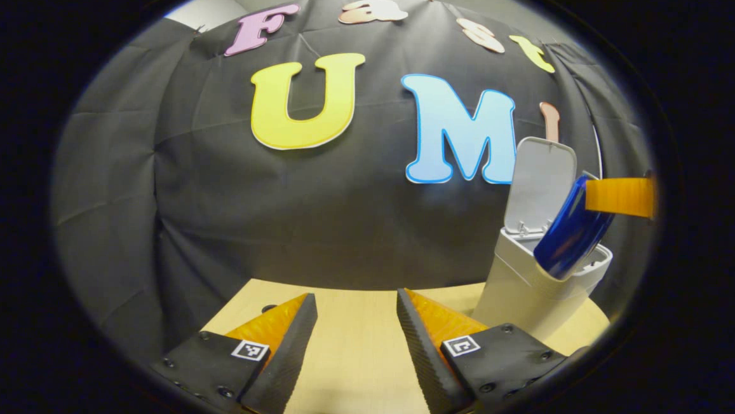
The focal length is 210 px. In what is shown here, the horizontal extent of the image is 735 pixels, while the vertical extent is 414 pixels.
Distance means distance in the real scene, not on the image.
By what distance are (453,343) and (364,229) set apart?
479 millimetres

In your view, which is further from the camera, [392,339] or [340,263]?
[340,263]

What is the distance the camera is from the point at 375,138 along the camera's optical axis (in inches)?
19.15

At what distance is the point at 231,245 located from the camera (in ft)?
1.820

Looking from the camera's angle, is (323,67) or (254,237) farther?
(254,237)

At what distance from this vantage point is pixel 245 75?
1.426 ft

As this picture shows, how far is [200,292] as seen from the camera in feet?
1.923

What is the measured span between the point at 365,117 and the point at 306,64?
0.282 metres

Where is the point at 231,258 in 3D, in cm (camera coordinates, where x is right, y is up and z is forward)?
(-46.8, -20.5, 56.9)

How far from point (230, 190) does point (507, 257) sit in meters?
0.716

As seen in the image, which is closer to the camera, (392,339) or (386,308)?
(392,339)

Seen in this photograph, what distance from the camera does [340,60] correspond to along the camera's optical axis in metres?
0.438

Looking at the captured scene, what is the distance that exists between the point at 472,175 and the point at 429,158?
0.460ft

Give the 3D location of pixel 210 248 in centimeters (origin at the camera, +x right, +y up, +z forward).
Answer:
(-56.0, -17.4, 55.6)

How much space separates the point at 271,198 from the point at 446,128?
20.45 inches

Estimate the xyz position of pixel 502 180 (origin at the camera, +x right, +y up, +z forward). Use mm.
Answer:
(401, 86, 504)

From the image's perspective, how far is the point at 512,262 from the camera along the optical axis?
0.276m

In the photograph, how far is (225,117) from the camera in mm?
459

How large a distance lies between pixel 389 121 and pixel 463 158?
225 millimetres

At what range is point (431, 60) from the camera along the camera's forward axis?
1.440 ft

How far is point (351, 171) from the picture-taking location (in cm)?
50.1
